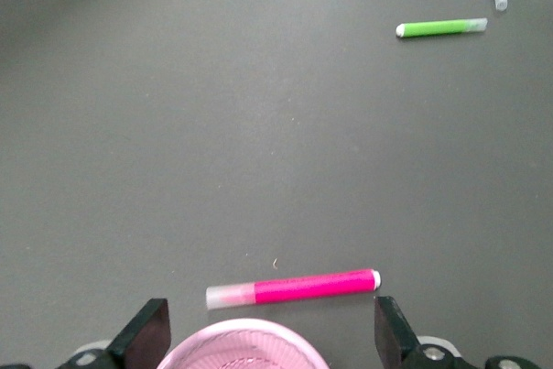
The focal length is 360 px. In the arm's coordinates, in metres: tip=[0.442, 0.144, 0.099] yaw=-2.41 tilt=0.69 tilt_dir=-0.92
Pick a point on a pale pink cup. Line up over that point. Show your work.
Pale pink cup: at (243, 366)
Going straight down, the gripper lands at: (273, 324)
Offset right in the image ≈ -0.019 m
Offset up in the image ≈ -0.008 m
Image right, in the arm's axes = (cos(yaw), sin(yaw)) = (cos(-2.41), sin(-2.41)) = (-0.744, -0.668)
Image up, in the arm's axes = (-sin(yaw), cos(yaw)) = (0.668, -0.744)
Move = offset right * image right + offset up * image up = -0.019 * (-0.744, -0.668) + (-0.008) * (0.668, -0.744) = (0.009, 0.019) m
New position = tip + move = (0.442, 0.144) + (0.009, 0.019) = (0.451, 0.163) m
Distance to move = sqrt(0.009^2 + 0.019^2) = 0.021 m
Already lined up (within 0.02 m)? 0.021 >= 0.02, so no
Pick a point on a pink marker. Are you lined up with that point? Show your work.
Pink marker: at (293, 288)
Going straight down, the gripper lands at: (273, 324)
Offset right in the image ≈ 0.015 m
Offset up in the image ≈ 0.046 m
Image right, in the arm's axes = (cos(yaw), sin(yaw)) = (cos(-2.41), sin(-2.41)) = (-0.744, -0.668)
Image up, in the arm's axes = (-sin(yaw), cos(yaw)) = (0.668, -0.744)
Move = offset right * image right + offset up * image up = 0.015 * (-0.744, -0.668) + 0.046 * (0.668, -0.744) = (0.020, -0.044) m
New position = tip + move = (0.442, 0.144) + (0.020, -0.044) = (0.462, 0.100) m
Distance to move = sqrt(0.020^2 + (-0.044)^2) = 0.048 m
Lined up (within 0.02 m)? 0.048 >= 0.02, so no
